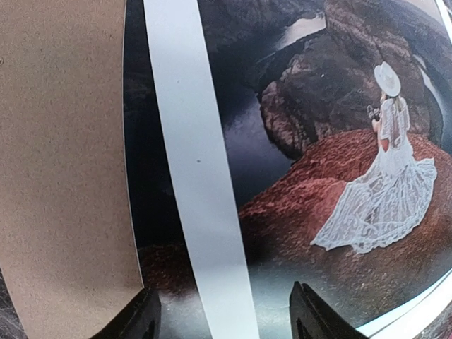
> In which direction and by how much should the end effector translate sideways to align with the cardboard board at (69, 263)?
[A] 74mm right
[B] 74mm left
B
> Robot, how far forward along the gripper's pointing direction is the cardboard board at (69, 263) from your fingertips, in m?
0.006m.
